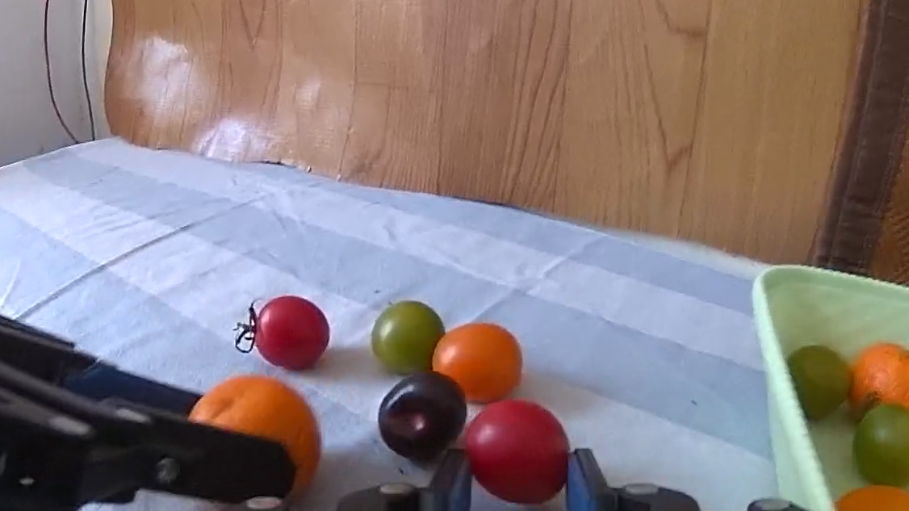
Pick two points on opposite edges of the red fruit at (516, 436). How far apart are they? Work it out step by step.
Real span ≈ 2.6 cm
Edge pixels: (516, 399), (516, 503)
Span in pixels = 503 − 399 = 104 px
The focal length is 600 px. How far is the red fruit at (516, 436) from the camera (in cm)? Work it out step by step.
Distance = focal length × real span ÷ span in pixels = 600 × 2.6 ÷ 104 = 15.0 cm
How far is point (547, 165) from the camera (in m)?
0.41
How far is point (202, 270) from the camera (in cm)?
29.5
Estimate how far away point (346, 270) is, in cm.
30.9
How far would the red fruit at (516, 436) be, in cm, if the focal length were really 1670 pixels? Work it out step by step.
Distance = focal length × real span ÷ span in pixels = 1670 × 2.6 ÷ 104 = 41.8 cm
